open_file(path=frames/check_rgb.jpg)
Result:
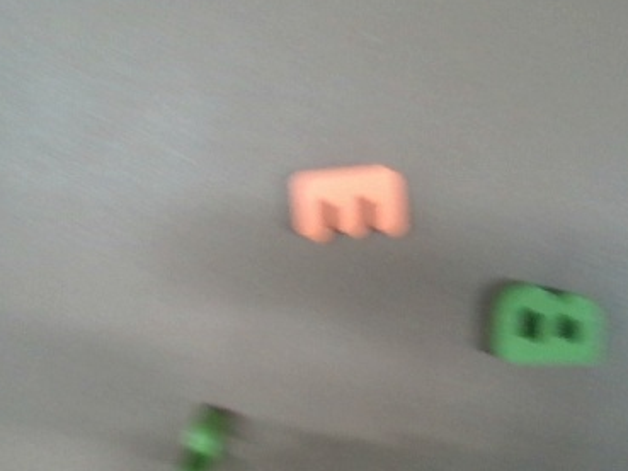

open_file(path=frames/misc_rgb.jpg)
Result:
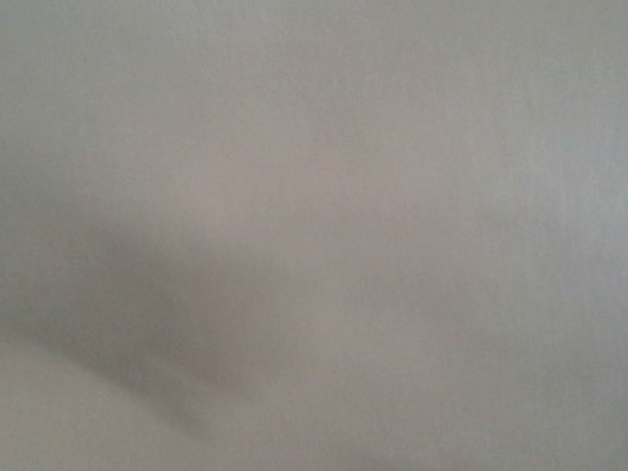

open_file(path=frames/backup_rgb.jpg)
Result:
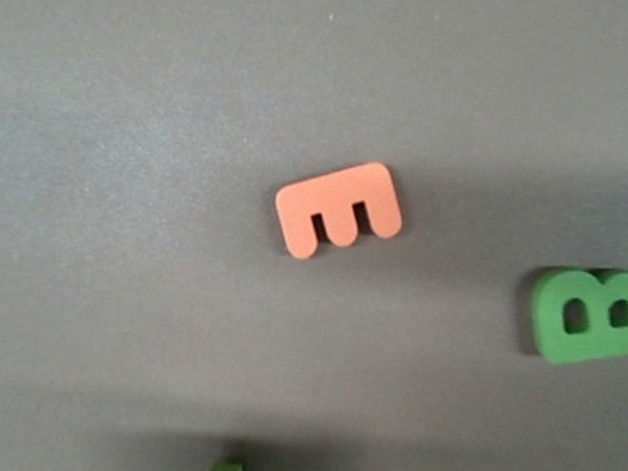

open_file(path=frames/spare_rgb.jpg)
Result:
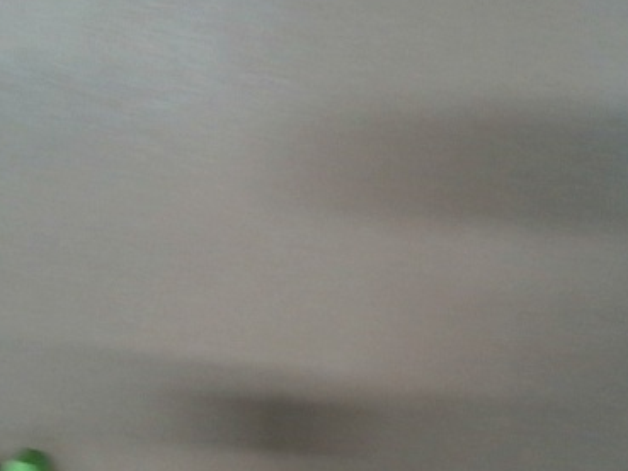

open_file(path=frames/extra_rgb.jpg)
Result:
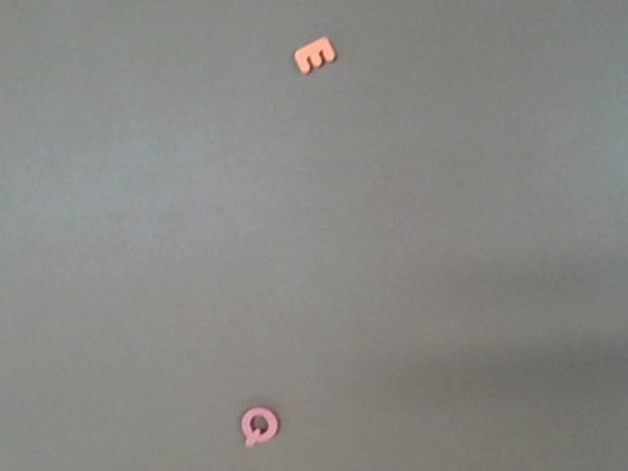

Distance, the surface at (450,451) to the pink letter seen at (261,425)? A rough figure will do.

7 inches.

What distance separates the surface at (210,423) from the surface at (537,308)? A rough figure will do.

13 inches.

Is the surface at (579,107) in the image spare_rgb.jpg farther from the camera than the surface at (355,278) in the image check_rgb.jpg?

No.

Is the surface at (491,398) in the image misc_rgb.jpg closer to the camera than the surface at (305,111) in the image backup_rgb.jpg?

No.

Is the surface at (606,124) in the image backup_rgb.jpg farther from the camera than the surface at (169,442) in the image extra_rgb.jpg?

No.

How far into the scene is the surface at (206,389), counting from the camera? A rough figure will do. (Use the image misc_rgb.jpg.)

9 inches.

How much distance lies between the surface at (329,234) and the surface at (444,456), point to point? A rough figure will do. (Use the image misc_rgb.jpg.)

4 inches.

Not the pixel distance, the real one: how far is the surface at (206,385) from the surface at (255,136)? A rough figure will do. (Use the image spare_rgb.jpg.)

3 inches.

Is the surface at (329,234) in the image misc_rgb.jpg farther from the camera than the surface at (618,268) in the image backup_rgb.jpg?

Yes.

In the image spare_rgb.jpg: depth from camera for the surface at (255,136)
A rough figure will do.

8 inches.

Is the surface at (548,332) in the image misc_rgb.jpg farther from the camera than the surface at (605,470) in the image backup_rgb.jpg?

Yes.

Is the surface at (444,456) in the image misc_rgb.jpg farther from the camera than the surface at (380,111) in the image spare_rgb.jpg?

Yes.

